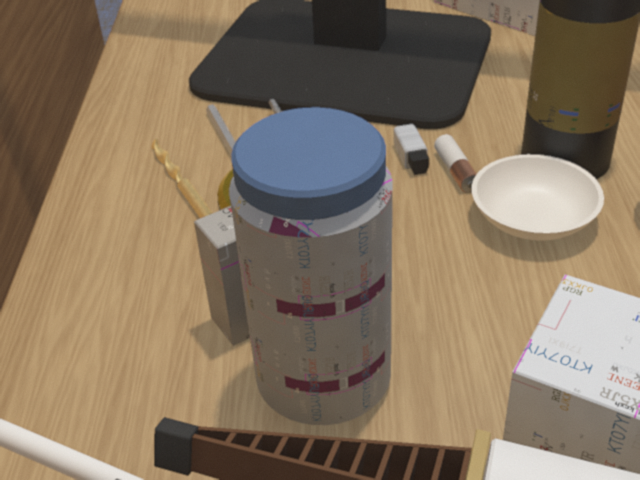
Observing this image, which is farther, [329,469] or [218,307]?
[218,307]

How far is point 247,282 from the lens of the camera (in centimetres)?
39.1

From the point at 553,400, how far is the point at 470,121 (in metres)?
0.310

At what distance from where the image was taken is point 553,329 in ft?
1.288

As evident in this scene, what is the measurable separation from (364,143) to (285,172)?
0.123 feet

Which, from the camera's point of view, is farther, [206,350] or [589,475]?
[206,350]

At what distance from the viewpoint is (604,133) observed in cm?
55.6

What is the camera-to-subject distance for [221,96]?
26.40 inches

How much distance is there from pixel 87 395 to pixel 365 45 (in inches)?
14.97

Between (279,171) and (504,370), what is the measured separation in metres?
0.182

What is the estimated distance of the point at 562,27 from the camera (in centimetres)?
51.4

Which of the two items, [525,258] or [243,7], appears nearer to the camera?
[525,258]

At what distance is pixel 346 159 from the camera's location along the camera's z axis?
35.7cm

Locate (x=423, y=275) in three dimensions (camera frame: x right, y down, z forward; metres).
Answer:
(0.061, 0.021, 0.517)

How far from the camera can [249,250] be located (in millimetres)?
372

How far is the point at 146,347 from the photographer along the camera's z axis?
1.584 feet

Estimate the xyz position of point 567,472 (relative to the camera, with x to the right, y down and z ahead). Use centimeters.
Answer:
(7.6, 7.1, 26.8)
